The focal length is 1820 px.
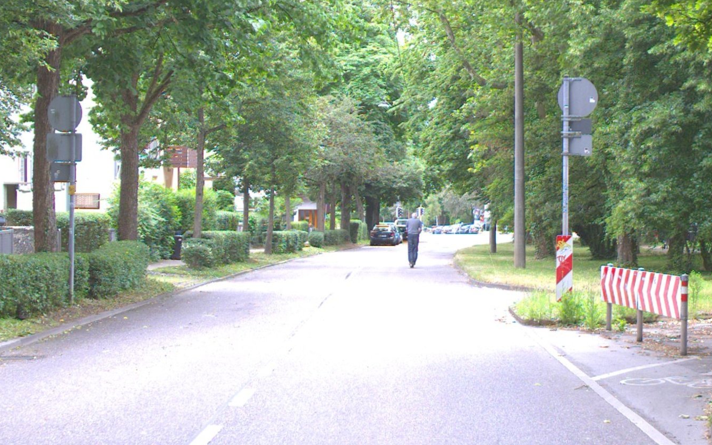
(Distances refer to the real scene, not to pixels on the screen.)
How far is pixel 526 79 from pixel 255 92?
11052mm

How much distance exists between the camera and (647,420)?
1419 centimetres

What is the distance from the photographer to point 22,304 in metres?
24.6

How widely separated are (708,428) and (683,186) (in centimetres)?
2810

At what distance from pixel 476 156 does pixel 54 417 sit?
65710 mm

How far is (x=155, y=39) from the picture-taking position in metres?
36.5

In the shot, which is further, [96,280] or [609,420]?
[96,280]

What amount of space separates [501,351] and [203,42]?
65.4 feet

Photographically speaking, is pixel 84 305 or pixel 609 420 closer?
pixel 609 420

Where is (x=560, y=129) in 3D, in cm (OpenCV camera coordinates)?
(618, -279, 5494)

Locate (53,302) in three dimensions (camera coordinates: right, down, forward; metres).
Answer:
(-4.37, 1.16, 26.51)

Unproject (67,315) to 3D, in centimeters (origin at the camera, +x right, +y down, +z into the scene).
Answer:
(-425, 137, 2698)

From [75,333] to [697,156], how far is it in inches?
813

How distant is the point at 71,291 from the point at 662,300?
908 centimetres

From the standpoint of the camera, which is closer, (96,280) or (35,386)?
(35,386)

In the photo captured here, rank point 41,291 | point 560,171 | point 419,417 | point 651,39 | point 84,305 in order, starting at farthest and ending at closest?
1. point 560,171
2. point 651,39
3. point 84,305
4. point 41,291
5. point 419,417

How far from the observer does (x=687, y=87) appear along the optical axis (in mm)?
46562

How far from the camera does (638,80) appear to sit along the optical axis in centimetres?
4389

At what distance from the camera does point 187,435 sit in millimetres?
12878

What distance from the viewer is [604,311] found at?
26159 mm

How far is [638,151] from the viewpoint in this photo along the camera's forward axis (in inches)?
1692

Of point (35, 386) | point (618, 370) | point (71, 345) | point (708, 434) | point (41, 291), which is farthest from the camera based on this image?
point (41, 291)

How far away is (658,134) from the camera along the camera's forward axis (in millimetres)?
42250
